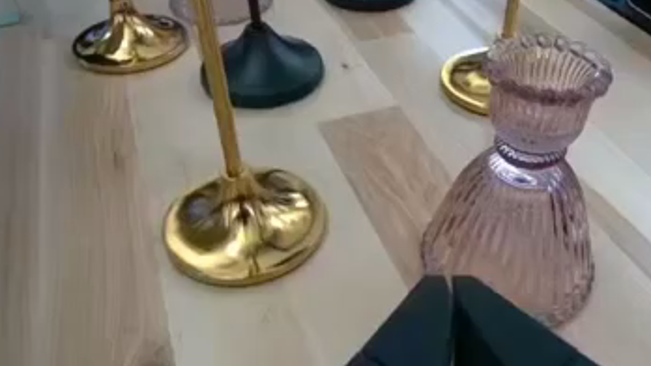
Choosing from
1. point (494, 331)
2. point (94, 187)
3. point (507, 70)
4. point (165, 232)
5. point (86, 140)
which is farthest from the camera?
point (86, 140)

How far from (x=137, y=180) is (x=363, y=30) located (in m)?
0.182

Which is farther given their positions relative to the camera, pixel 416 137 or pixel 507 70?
pixel 416 137

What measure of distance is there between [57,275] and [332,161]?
0.127 metres

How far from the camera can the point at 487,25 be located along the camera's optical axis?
1.307ft

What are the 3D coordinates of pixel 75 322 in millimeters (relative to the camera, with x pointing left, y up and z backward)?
(91, -51, -232)

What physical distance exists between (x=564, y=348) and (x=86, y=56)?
359mm

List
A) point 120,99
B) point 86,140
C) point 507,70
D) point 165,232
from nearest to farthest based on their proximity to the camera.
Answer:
point 507,70 → point 165,232 → point 86,140 → point 120,99

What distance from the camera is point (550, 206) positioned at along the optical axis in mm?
203

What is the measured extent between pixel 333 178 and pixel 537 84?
0.127 metres

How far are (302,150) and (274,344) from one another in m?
0.114

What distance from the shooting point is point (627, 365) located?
0.655 feet

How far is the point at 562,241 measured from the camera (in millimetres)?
205

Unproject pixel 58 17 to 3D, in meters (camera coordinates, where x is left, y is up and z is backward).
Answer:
(0.177, 0.111, -0.432)

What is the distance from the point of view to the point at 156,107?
341 millimetres

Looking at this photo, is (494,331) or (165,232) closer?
(494,331)

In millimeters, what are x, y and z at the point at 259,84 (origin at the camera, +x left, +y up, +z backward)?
(34, 52, -332)

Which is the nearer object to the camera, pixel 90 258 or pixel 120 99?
pixel 90 258

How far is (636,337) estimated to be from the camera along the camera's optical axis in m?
0.208

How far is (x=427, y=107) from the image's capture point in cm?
32.8

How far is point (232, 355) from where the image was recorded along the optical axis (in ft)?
0.709

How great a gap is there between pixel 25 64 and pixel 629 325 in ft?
1.176

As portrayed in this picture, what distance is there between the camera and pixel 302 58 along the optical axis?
1.140 ft
